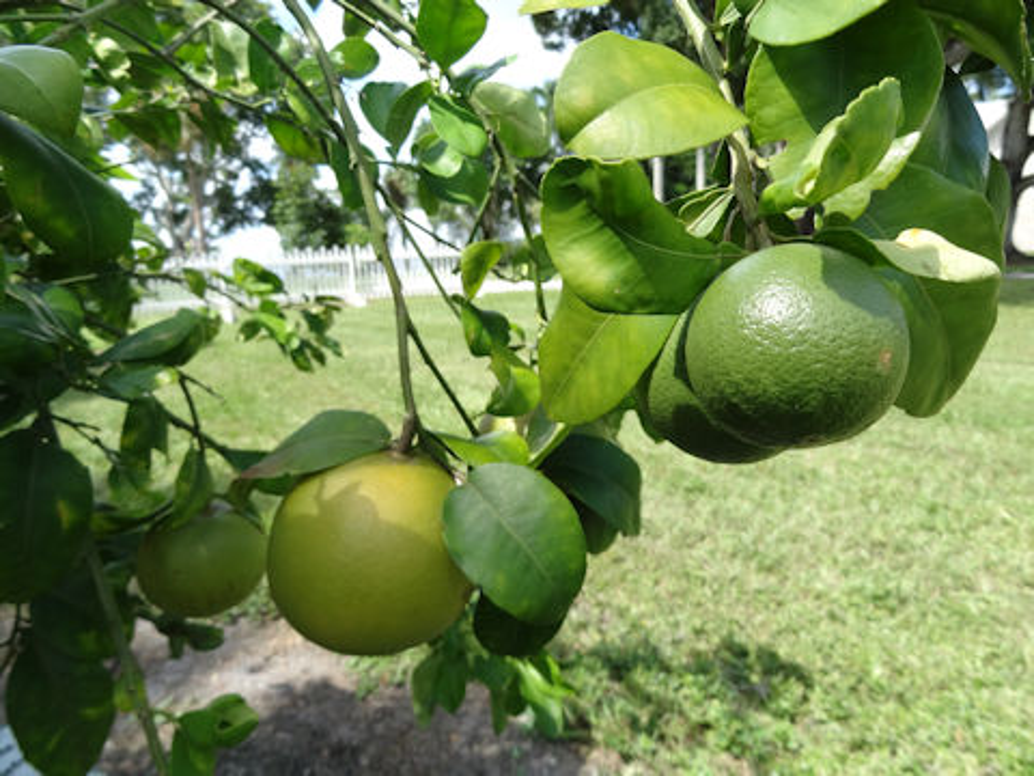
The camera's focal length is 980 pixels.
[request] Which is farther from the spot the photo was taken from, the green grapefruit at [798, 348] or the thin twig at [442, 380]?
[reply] the thin twig
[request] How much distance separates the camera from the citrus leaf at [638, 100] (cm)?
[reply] ~44.2 cm
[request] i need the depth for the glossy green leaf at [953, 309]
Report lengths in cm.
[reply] ~49.5 cm
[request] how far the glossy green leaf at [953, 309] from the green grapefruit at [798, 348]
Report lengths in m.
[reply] ~0.109 m
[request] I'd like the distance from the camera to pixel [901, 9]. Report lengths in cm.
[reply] ~43.9 cm
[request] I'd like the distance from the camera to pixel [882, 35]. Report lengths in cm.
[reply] ~44.5 cm
